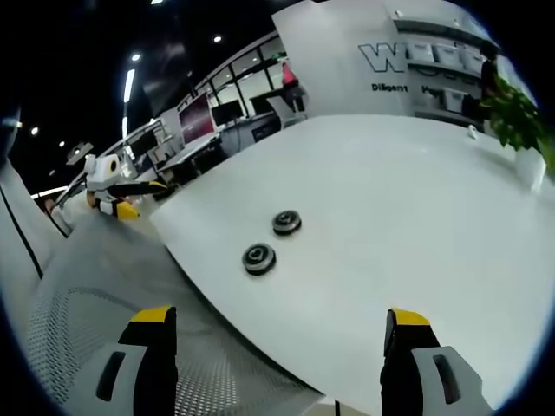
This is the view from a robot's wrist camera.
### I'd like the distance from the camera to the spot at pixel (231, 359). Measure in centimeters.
About 14.1 centimeters from the camera.

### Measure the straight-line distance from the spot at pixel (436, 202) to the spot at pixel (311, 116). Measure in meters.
Approximately 2.476 meters.

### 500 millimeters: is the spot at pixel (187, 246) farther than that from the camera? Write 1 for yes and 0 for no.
0

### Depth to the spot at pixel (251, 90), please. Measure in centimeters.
Approximately 313.6 centimeters.

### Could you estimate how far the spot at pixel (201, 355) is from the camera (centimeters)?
Around 13.2 centimeters.

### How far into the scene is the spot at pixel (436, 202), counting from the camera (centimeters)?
Estimated at 22.0 centimeters.

